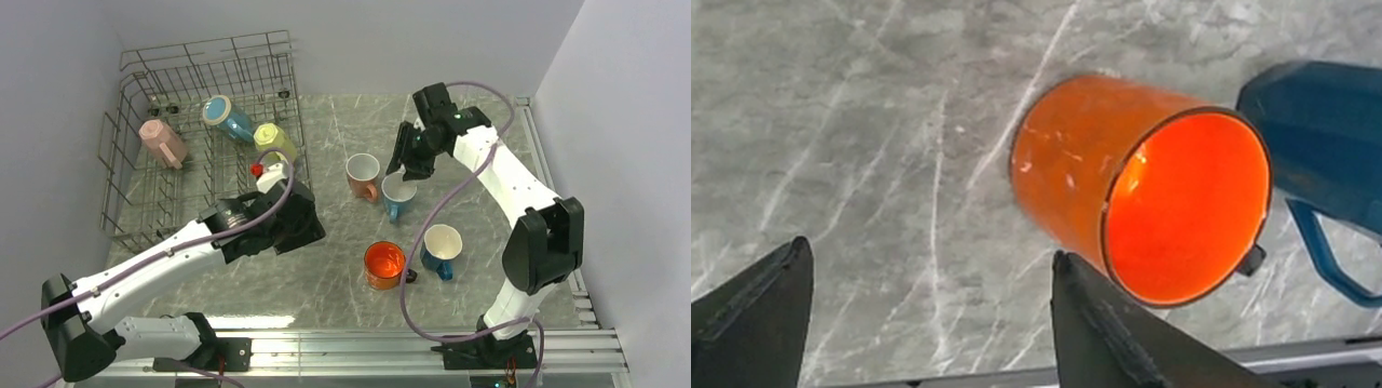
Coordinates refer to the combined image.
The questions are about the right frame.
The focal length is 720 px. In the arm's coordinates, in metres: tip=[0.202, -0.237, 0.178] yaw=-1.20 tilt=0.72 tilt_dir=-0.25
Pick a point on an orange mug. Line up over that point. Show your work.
Orange mug: pixel (1142, 193)
Where the gripper would land: (760, 107)
Gap right in the picture ≈ 0.179 m
Gap up in the picture ≈ -0.053 m
Picture right, in the arm's axes = (cos(yaw), sin(yaw)) = (cos(-1.20), sin(-1.20)) = (0.362, -0.932)
Picture up, in the arm's axes = (-sin(yaw), cos(yaw)) = (0.932, 0.362)
Move = gap right × picture right + gap up × picture up = 0.179 × (0.362, -0.932) + (-0.053) × (0.932, 0.362) = (0.015, -0.186) m
New position = tip + move = (0.202, -0.237) + (0.015, -0.186) = (0.217, -0.423) m
Distance to move = √(0.015² + (-0.186)²) = 0.187 m
Lined up to begin with (within 0.02 m)? 0.187 ≥ 0.02, so no
